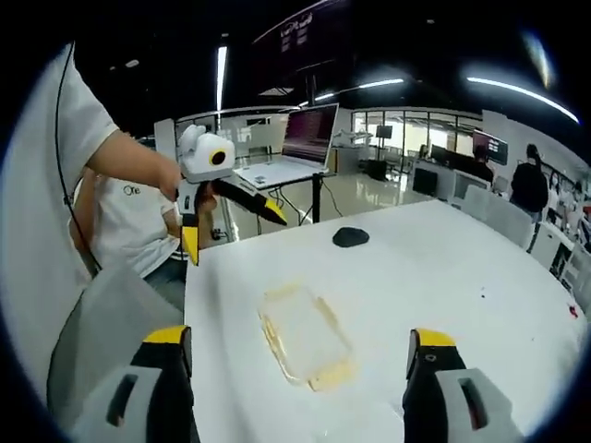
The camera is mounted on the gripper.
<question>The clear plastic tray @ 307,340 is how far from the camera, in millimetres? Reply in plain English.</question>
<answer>About 270 mm from the camera.</answer>
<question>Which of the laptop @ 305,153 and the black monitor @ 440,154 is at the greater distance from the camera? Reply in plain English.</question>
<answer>That would be the black monitor.</answer>
